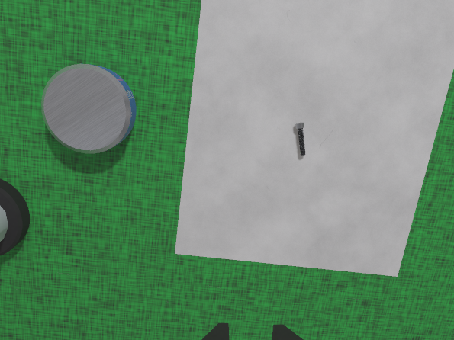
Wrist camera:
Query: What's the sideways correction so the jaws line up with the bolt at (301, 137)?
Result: Right by 7.7 centimeters.
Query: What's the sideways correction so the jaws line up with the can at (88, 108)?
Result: Left by 13.4 centimeters.
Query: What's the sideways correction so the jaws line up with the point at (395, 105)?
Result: Right by 17.8 centimeters.
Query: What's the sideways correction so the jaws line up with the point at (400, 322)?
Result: Right by 21.7 centimeters.
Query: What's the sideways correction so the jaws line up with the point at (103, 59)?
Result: Left by 12.7 centimeters.
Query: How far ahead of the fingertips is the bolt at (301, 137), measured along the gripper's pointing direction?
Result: 30.4 centimeters.
